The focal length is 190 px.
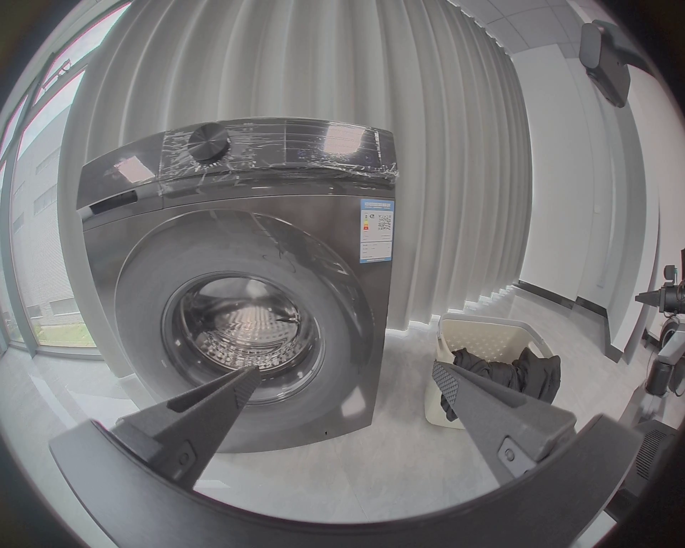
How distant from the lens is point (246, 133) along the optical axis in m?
0.205

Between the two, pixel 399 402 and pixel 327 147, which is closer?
pixel 327 147

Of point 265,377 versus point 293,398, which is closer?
point 293,398

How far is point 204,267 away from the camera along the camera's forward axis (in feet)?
0.732

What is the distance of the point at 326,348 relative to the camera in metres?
0.328

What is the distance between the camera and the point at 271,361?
16.33 inches

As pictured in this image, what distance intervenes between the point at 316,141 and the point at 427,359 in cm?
100.4

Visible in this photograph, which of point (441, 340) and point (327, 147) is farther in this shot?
point (441, 340)

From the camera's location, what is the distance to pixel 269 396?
13.80 inches

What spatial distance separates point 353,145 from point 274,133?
0.121 m

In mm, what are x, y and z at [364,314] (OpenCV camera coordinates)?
(38, 69, 309)

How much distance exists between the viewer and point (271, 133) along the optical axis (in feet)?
0.708

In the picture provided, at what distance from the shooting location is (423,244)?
983 millimetres

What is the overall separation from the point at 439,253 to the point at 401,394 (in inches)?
29.45

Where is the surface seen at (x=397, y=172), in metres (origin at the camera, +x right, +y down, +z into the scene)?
(0.092, -0.171, 0.281)

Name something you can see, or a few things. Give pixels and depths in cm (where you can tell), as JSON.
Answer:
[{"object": "basket", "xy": [485, 341], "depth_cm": 58.3}, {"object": "washing machine", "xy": [242, 285]}]

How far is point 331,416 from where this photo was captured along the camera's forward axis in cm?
44.1

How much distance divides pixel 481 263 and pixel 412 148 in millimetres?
1028
